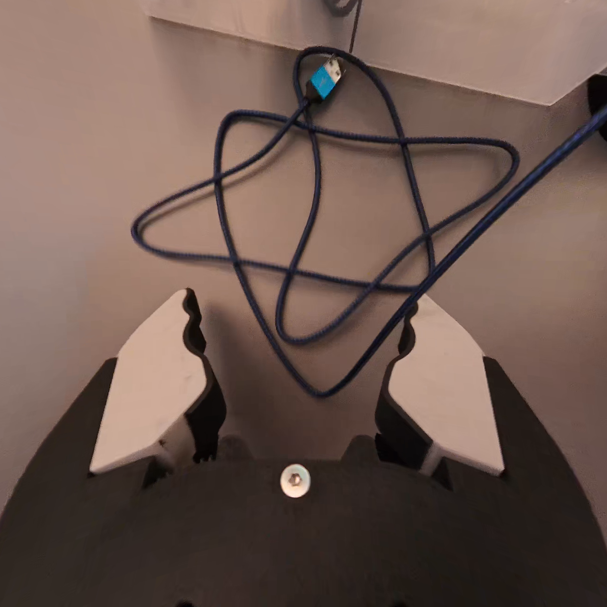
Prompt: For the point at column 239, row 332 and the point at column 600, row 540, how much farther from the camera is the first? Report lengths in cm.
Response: 10.5 centimetres

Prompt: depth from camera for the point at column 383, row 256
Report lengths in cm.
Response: 15.5 centimetres

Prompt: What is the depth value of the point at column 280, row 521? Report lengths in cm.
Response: 4.5 centimetres

